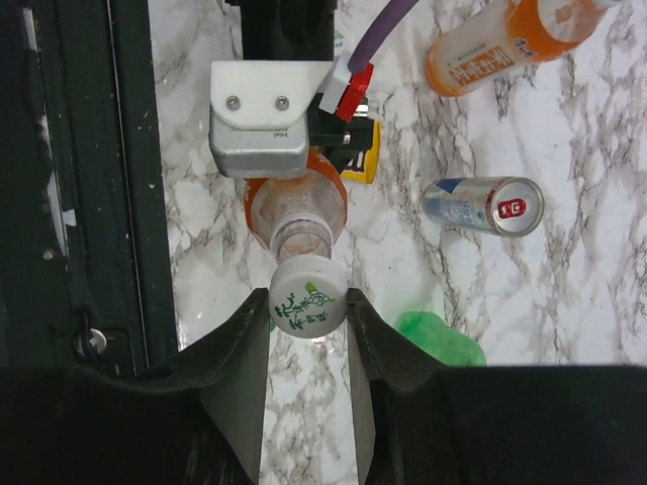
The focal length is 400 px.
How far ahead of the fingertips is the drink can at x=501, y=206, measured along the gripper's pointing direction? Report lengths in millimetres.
155
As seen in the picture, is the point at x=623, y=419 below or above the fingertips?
Below.
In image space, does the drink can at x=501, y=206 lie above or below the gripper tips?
Above.
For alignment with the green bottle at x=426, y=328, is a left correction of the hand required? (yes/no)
No.
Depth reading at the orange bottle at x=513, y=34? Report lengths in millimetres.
285
